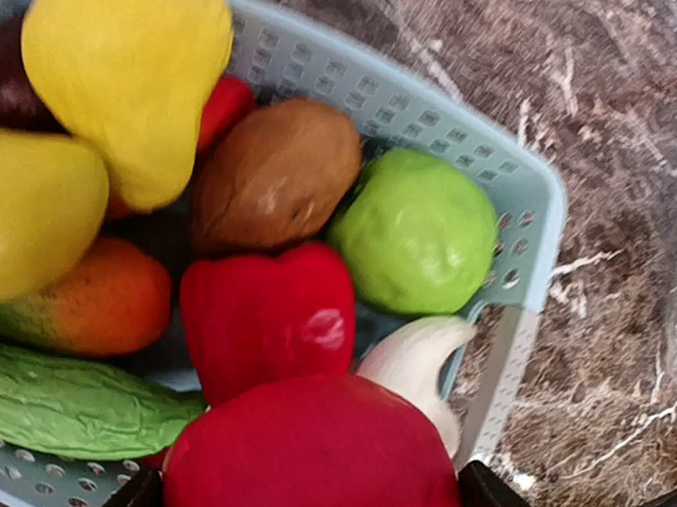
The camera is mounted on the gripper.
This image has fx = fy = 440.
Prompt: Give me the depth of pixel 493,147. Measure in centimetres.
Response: 18.1 centimetres

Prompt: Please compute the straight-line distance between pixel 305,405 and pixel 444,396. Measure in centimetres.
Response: 12.8 centimetres

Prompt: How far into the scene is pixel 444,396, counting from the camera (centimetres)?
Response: 19.8 centimetres

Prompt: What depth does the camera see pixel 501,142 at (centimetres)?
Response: 17.6 centimetres

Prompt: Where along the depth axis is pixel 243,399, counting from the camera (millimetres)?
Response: 93 millimetres

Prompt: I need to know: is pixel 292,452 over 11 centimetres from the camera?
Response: No

